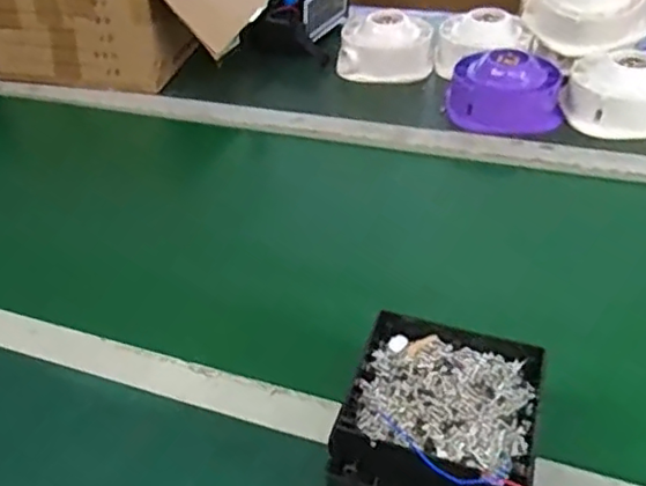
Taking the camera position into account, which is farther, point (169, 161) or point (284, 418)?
point (169, 161)

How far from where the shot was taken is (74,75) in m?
0.997

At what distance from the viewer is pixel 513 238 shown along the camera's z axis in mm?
1027

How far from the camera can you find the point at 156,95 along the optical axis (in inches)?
37.20

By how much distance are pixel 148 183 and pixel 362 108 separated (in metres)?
0.393

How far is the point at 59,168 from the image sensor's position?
1.252m

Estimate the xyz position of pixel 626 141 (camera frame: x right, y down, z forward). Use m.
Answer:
(0.366, -0.125, 0.879)

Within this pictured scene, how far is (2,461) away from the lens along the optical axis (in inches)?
20.58

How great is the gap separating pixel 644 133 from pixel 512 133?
14.5 cm

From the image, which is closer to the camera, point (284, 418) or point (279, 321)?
point (284, 418)

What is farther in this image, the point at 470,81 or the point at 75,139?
the point at 75,139

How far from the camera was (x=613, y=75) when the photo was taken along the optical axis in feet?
2.778

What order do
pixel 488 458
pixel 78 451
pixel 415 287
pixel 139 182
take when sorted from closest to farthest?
pixel 488 458, pixel 78 451, pixel 415 287, pixel 139 182

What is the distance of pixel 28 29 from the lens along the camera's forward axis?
3.160ft

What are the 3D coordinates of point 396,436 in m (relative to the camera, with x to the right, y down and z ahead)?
(0.046, 0.124, 0.451)

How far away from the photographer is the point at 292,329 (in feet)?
3.781

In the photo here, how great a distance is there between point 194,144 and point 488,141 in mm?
455

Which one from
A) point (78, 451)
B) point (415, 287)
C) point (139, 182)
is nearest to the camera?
point (78, 451)

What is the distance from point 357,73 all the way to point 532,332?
47.9cm

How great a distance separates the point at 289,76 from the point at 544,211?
415 millimetres

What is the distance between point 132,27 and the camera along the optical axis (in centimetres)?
90.8

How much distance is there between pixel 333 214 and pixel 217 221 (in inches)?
8.12

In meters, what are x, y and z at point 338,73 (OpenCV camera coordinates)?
(0.020, -0.249, 0.999)
